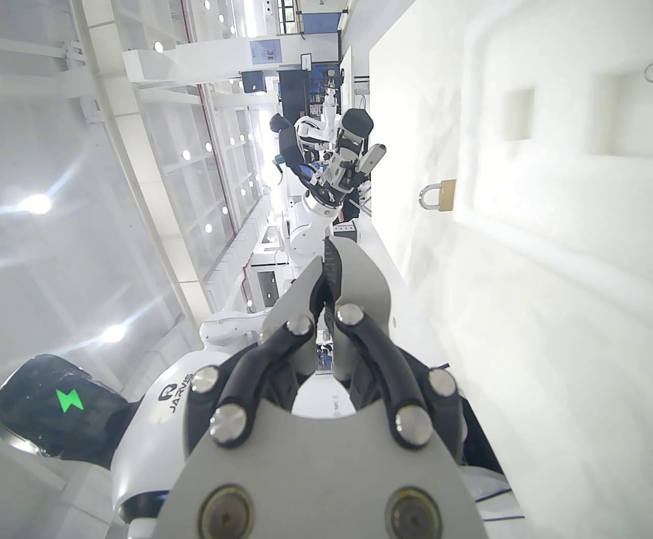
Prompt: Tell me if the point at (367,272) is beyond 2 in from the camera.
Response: yes

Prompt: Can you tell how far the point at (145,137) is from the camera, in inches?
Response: Estimated at 133.7 in.

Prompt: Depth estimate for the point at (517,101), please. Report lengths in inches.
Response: The camera is 8.1 in from the point at (517,101).

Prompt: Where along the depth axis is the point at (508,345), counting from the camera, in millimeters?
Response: Somewhere near 286 mm.

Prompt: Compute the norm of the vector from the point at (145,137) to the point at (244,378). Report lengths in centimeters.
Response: Best guess: 459.4 cm.

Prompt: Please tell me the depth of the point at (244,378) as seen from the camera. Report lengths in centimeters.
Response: 6.8 cm from the camera.

